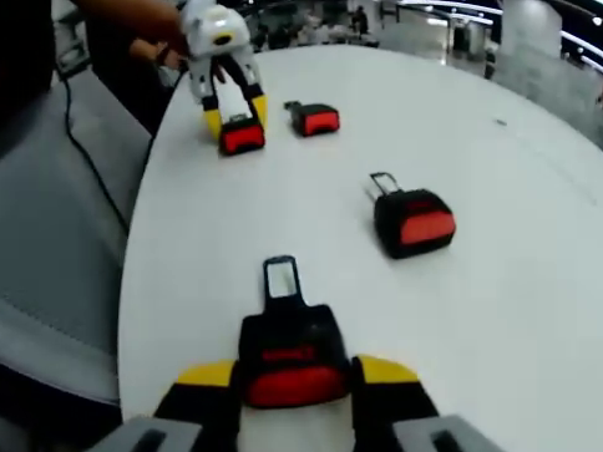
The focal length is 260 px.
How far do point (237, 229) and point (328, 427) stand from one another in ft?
0.511

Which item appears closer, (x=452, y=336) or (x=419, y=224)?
(x=452, y=336)

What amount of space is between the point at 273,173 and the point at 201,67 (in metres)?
0.192

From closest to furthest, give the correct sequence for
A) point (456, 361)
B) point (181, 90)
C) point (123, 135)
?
1. point (456, 361)
2. point (123, 135)
3. point (181, 90)

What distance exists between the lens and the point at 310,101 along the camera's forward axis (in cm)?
44.3

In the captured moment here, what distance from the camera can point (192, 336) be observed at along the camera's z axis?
13.9cm

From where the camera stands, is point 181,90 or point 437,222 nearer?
point 437,222

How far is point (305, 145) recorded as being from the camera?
0.304 metres

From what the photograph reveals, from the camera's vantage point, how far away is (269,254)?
184 millimetres

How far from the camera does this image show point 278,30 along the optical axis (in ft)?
14.244

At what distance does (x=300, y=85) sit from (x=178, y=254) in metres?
0.513

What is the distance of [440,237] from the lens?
0.520 ft

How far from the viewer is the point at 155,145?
373mm

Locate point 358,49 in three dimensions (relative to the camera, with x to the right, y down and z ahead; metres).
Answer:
(0.335, -1.018, 1.239)

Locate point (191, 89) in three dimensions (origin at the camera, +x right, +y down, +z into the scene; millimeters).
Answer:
(-141, -184, 292)

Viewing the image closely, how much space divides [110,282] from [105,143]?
8.16 inches

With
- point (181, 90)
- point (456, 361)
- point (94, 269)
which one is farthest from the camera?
point (181, 90)

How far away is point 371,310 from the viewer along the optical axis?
14.7cm

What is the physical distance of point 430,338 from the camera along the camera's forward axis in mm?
130

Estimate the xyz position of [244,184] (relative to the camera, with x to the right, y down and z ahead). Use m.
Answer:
(-0.055, -0.041, 0.251)

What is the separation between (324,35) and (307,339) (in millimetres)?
5831

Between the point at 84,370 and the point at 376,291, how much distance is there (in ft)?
0.641

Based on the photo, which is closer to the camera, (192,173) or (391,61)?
(192,173)
